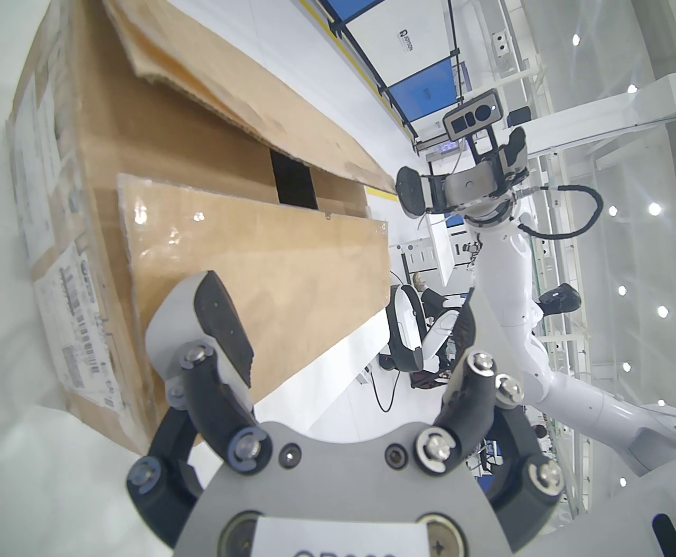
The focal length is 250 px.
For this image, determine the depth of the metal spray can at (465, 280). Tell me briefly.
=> I can't see the metal spray can here.
what is distance of the point at (152, 219) to the camera
Tell me briefly.
=> Its depth is about 10 cm.
Depth to the point at (313, 45), please. Tell me briefly.
=> 198 cm.
Between the printed label at (68, 296) and the point at (551, 264), which is further from where the shot was taken? Tell me briefly.
=> Looks like the point at (551, 264).
